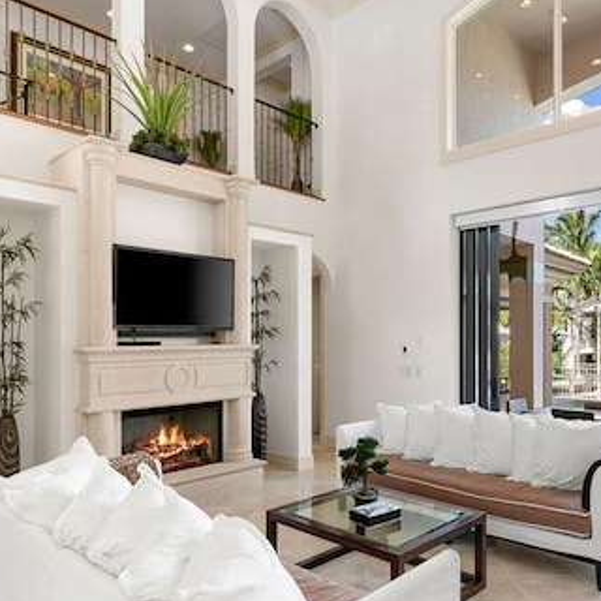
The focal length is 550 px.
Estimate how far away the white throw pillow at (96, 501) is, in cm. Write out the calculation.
Opposite edges: (118, 471), (62, 546)
Real size ≈ 33.2 cm
Size in the image = √((118 − 62)² + (546 − 471)²) = 94 px
Depth = focal length × real size ÷ size in the image = 550 × 33.2 ÷ 94 = 194.3 cm
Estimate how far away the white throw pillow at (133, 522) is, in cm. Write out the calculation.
Opposite edges: (162, 480), (102, 569)
Real size ≈ 34.7 cm
Size in the image = √((162 − 102)² + (569 − 480)²) = 107 px
Depth = focal length × real size ÷ size in the image = 550 × 34.7 ÷ 107 = 178.4 cm
